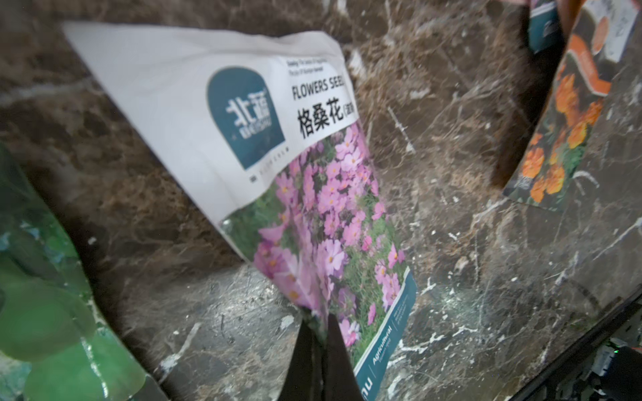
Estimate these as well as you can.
How big is the depth gap between point <555, 153> and point <235, 336> in cm? Reply in plain English.
Point <555, 153> is farther by 6.4 cm.
How big is the depth gap between point <549, 270> and point <403, 293> in cm? Reply in plain English.
Point <549, 270> is farther by 8.7 cm.
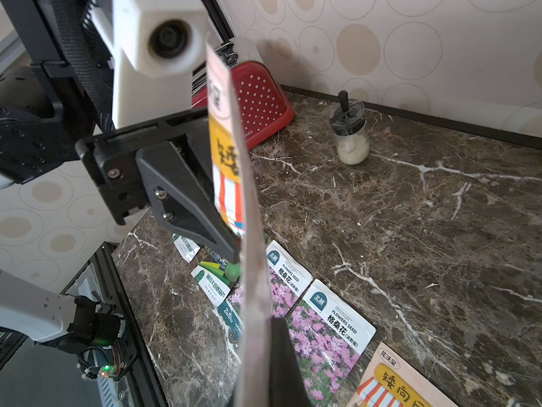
How big is the depth gap between point <203, 227> and point <131, 20> in cm? Reply in plain English.
Point <203, 227> is farther by 6.1 cm.
How big is the depth gap between point <302, 75> and point <457, 100> in cm? Reply in plain English.
Point <302, 75> is farther by 22.2 cm.
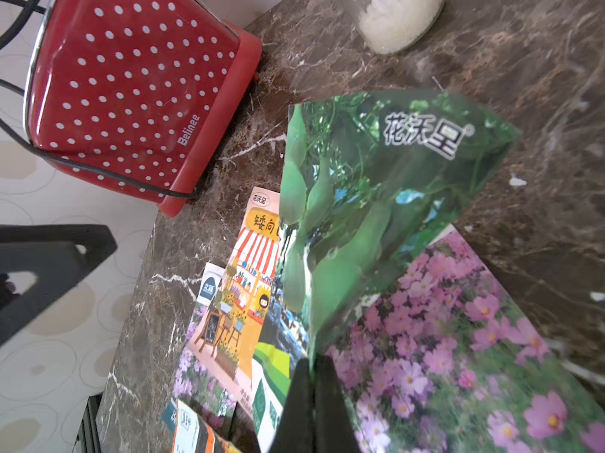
How big is the depth gap between point <43, 200> and point <236, 423> in cm? Reply in plain English.
Point <43, 200> is farther by 24.3 cm.
How big is the depth gap between point <132, 368> and point <481, 234> in cm? Reply in plain English.
Point <132, 368> is farther by 30.1 cm.
